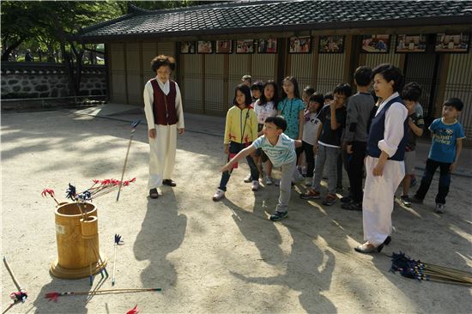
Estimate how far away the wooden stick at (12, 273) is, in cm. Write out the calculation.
Opposite edges: (2, 256), (20, 291)
Real size: about 30.0 cm
Apparent size = sqrt((20 - 2)^2 + (291 - 256)^2) = 39 px
Focal length: about 360 px
Depth = focal length * real size / apparent size = 360 * 30.0 / 39 = 276.9 cm
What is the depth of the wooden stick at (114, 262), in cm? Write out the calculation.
Opposite edges: (115, 243), (112, 286)
Real size: about 36.5 cm
Apparent size = sqrt((115 - 112)^2 + (286 - 243)^2) = 43 px
Depth = focal length * real size / apparent size = 360 * 36.5 / 43 = 305.6 cm
